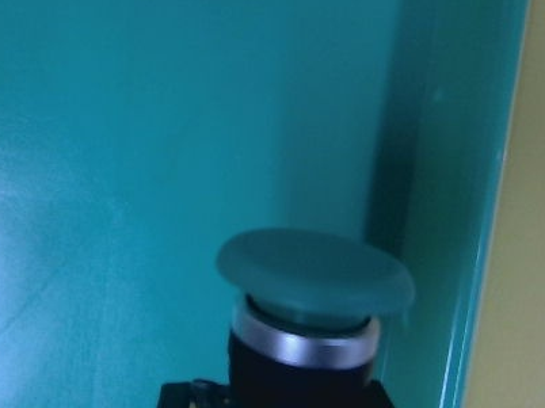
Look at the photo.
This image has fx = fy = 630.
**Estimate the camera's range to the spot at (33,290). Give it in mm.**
Its depth is about 224 millimeters.

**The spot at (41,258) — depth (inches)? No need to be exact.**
Estimated at 9 inches.

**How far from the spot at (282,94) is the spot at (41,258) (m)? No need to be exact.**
0.11 meters or so.

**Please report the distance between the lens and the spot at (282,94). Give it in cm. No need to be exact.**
About 23 centimeters.

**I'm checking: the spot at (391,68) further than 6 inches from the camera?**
Yes.

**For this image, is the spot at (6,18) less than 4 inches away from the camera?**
No.

